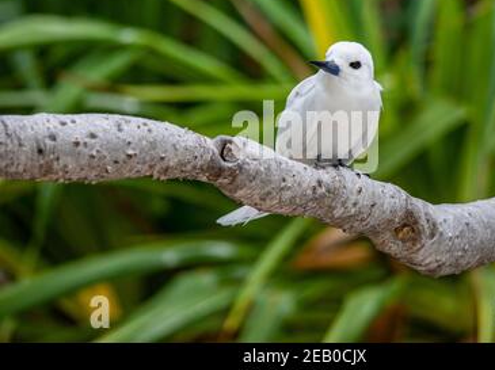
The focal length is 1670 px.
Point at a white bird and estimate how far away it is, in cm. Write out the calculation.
Location: (327, 115)
Endpoints: (235, 224), (370, 56)
Size in the image = √((370 - 235)² + (224 - 56)²) = 216 px
Actual size ≈ 22.0 cm
Depth = focal length × actual size / size in the image = 1670 × 22.0 / 216 = 170.1 cm
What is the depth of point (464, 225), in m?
1.670
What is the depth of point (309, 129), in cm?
171.1
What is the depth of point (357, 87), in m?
1.641
